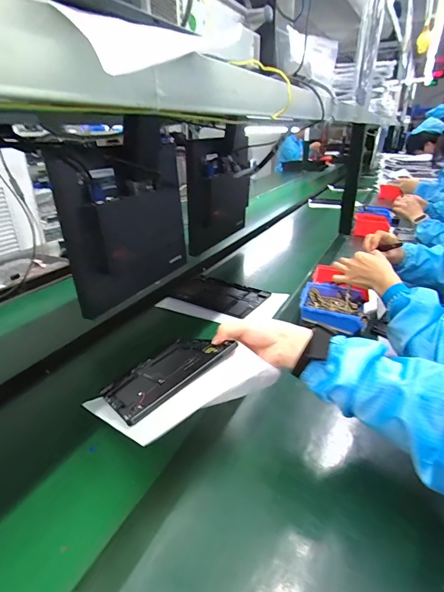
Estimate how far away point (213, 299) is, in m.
0.867
